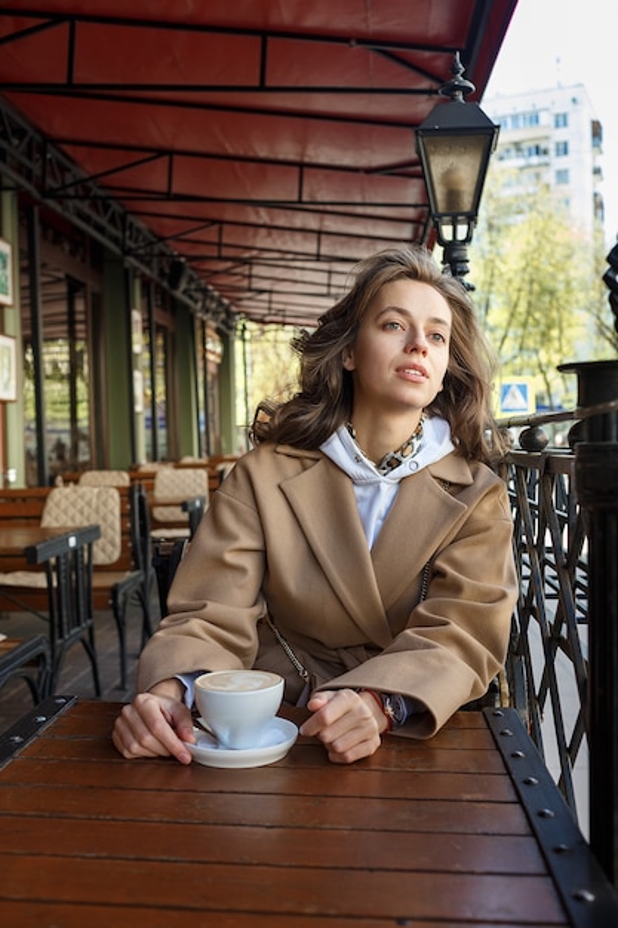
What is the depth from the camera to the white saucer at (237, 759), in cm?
122.2
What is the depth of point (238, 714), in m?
1.229
